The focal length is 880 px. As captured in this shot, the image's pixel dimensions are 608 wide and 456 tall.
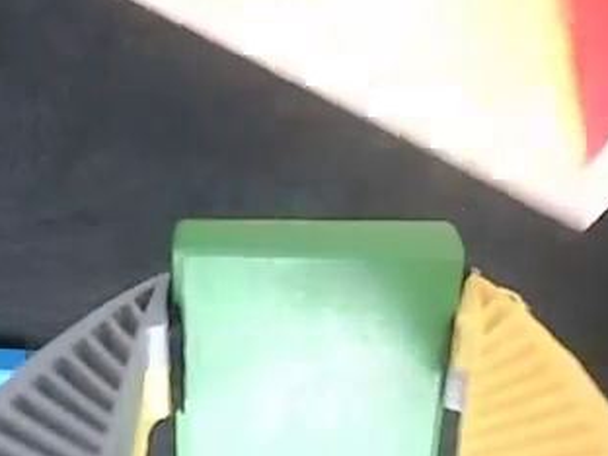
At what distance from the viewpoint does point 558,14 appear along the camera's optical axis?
0.588 ft

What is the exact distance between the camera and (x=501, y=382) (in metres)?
0.11

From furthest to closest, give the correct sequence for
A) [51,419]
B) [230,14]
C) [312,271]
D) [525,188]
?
[525,188], [230,14], [312,271], [51,419]

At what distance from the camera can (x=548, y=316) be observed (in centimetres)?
22.3

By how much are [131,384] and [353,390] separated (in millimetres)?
37

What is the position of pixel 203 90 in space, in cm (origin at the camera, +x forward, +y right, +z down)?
(18.7, -2.1, -2.9)

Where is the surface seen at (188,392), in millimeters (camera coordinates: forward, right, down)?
(128, -17, 23)

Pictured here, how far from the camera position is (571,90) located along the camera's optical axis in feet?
0.62

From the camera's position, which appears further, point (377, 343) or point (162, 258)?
point (162, 258)

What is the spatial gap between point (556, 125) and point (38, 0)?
0.366 feet

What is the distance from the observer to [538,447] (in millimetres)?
97

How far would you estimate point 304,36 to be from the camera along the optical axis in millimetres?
178

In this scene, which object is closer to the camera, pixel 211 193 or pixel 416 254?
pixel 416 254

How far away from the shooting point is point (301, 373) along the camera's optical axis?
127mm

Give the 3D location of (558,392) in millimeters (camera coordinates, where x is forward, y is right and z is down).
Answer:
(106, 29, 19)

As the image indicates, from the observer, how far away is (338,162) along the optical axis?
0.648 feet

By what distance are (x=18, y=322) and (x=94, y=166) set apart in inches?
1.91

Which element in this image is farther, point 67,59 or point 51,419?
point 67,59

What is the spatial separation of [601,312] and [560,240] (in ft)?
0.08

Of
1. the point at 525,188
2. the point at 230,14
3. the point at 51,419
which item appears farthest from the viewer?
the point at 525,188

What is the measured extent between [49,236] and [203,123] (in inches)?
1.83

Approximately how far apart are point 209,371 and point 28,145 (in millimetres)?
89

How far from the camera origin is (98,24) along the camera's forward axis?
0.18 metres
